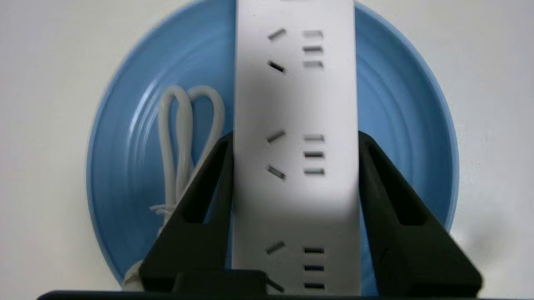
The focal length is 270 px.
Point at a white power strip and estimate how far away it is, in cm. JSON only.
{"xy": [295, 133], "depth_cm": 10.8}
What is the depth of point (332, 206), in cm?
10.4
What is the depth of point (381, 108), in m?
0.15
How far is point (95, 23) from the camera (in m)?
0.21
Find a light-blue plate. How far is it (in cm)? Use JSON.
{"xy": [182, 55], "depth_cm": 17.6}
